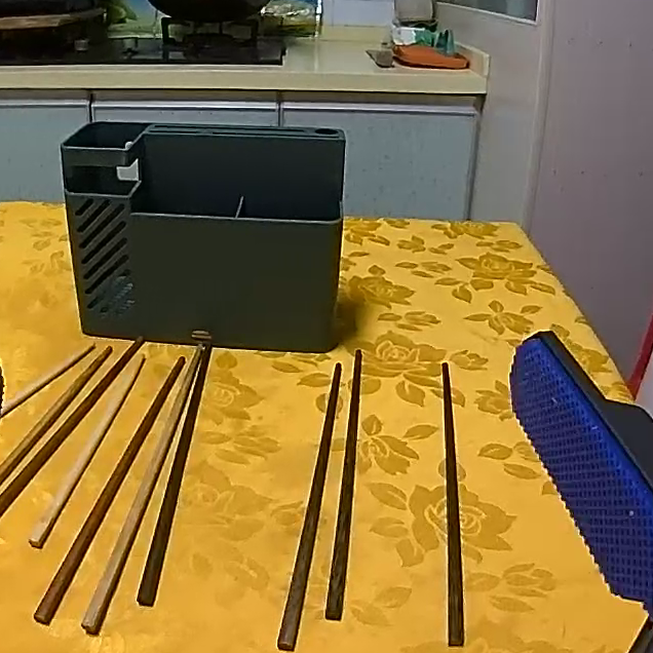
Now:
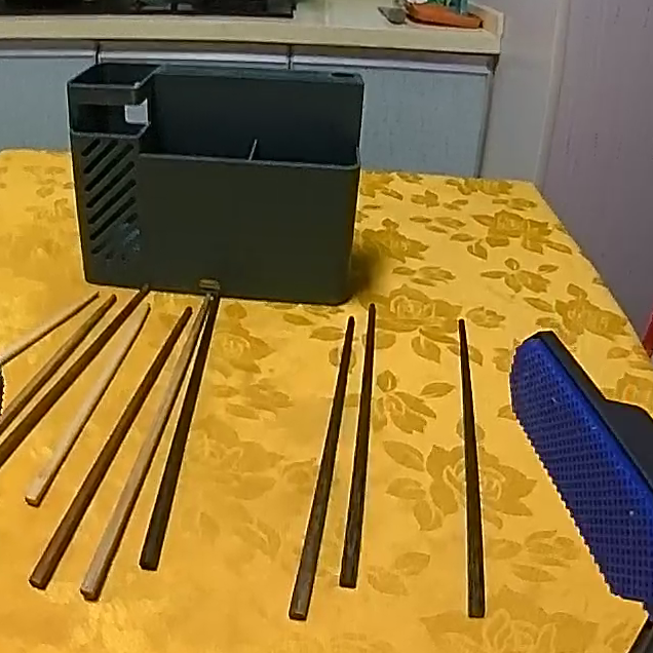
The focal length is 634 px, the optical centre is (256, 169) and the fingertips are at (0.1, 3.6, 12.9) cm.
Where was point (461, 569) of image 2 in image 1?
[441, 601]
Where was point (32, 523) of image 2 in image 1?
[35, 563]
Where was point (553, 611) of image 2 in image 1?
[530, 639]
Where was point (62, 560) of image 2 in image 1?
[63, 598]
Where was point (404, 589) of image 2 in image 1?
[386, 621]
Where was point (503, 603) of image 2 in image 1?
[481, 632]
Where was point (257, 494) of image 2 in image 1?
[247, 535]
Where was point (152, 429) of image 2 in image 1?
[147, 476]
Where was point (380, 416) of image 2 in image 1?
[365, 458]
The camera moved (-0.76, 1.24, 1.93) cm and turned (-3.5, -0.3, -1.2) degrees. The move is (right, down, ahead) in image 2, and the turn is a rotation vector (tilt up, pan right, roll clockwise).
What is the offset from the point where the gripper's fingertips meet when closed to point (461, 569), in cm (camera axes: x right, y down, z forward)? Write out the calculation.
In image 1: (441, 601)
Lens distortion: large, but it mostly cancels out here
Corrected for the turn = (441, 601) rotated by (3.5, 0.3, 1.2) degrees = (429, 551)
Shift in x = 429 - 461 = -32 px
Pixels from centre = 429 - 256 = 173 px
Depth = (focal length * move right - pixels from centre * move ahead) / shift = (634 * (-0.76) - 173 * 1.93) / (-32) = (-481.84 - 333.89) / (-32) = -815.73 / (-32) = 25.5 cm
Right of the camera: about 10.1 cm
Down from the camera: about 19.7 cm
Offset = (right, down, depth) - fingertips = (10.1, 19.7, 25.5) - (0.1, 3.6, 12.9) = (10.0, 16.1, 12.6) cm
Between the fingers? no
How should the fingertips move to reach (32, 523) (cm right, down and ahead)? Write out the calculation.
In image 1: (35, 563)
Lens distortion: too large to triangulate
Estimated depth: about 26.6 cm
Right of the camera: about -11.2 cm
Down from the camera: about 17.6 cm
Offset = (right, down, depth) - fingertips = (-11.2, 17.6, 26.6) - (0.1, 3.6, 12.9) = (-11.3, 14.0, 13.7) cm
Between the fingers? no
